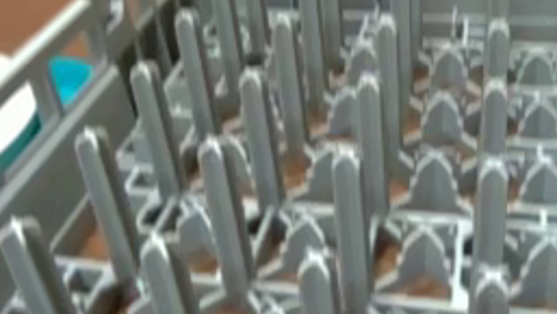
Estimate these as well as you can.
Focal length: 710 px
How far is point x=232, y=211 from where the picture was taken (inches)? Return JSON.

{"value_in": 11.2}

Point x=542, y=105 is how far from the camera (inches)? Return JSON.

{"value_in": 14.6}

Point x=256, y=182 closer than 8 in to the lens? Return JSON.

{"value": false}

